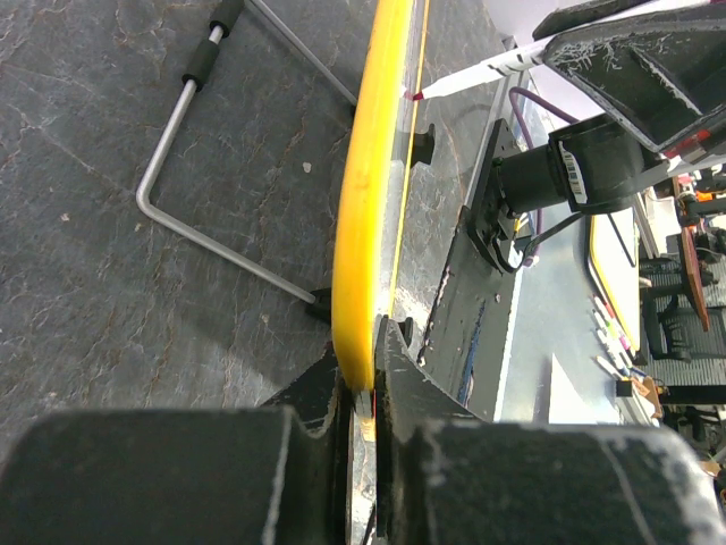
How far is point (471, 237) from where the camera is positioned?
1.390 ft

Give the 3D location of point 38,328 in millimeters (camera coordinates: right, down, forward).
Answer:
(-115, 19, 152)

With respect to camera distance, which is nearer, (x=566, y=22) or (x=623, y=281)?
(x=566, y=22)

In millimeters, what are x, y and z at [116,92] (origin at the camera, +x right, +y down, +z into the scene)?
(-108, -77, 187)

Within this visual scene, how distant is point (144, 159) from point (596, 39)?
0.20 meters

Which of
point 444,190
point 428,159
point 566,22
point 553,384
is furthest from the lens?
point 553,384

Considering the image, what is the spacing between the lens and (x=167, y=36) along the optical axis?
8.32 inches

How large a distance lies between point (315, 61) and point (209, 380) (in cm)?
21.2

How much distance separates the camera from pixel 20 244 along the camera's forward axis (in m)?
0.15

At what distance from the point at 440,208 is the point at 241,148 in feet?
0.67

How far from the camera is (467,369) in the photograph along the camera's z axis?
0.37 meters

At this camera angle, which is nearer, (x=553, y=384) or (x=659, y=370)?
(x=553, y=384)

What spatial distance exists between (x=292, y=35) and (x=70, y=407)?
0.781 ft

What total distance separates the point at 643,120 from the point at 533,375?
1.068 ft

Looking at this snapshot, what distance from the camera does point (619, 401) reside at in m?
0.74

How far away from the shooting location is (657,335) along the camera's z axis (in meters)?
3.52

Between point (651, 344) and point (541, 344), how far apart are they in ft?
12.00

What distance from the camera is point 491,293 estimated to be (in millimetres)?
433

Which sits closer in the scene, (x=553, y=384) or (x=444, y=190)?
(x=444, y=190)

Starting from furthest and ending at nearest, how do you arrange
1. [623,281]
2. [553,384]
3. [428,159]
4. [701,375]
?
1. [701,375]
2. [623,281]
3. [553,384]
4. [428,159]

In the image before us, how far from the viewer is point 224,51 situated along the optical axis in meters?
0.24

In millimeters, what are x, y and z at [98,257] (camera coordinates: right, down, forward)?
(-105, -6, 171)

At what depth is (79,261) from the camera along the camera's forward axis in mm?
166
